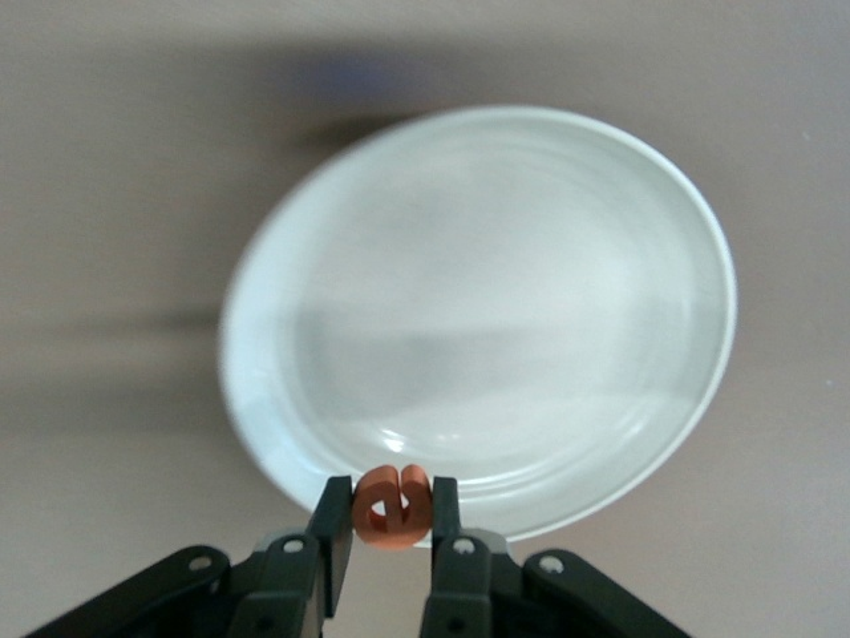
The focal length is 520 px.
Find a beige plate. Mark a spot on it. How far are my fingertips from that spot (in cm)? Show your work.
Where the fingertips would meet: pixel (394, 508), depth: about 16.4 cm
Beige plate: pixel (531, 306), depth: about 21.0 cm
Ahead = object depth - fingertip depth = 21.0 - 16.4 = 4.6 cm
Right of the fingertips: about 5.3 cm
Down from the fingertips: about -6.6 cm
Straight-line distance = sqrt(ahead^2 + right^2 + down^2) = sqrt(4.6^2 + 5.3^2 + (-6.6)^2) = 9.6 cm
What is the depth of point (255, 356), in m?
0.192
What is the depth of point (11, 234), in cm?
18.0
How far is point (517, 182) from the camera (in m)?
0.184
